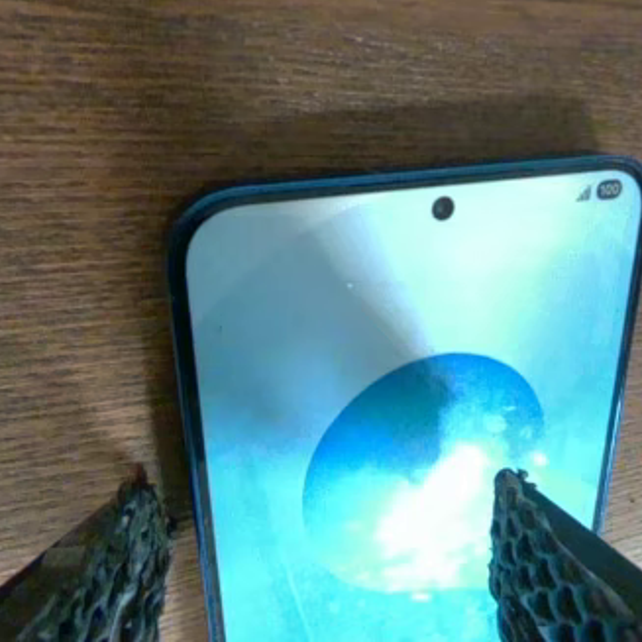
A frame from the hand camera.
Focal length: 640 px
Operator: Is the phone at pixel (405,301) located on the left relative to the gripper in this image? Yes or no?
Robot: No.
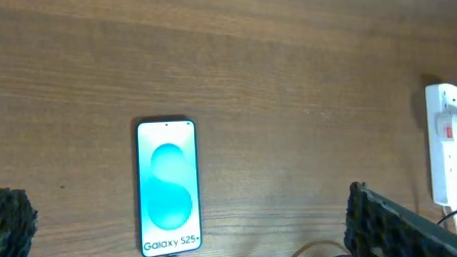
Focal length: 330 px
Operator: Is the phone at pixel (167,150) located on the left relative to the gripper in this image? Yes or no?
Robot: Yes.
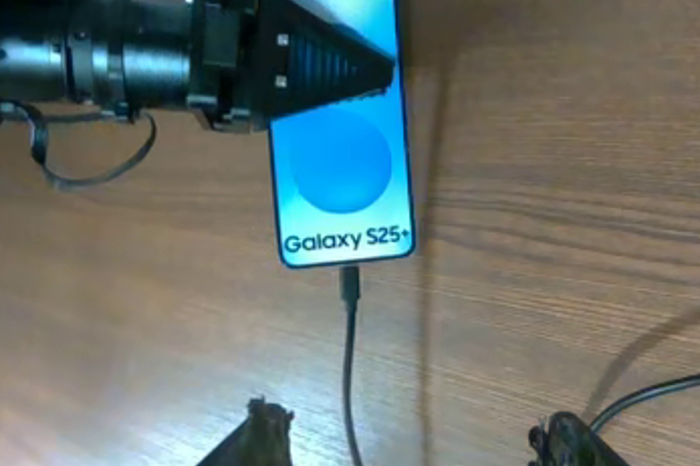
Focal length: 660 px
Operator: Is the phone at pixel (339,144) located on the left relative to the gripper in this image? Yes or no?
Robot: Yes.
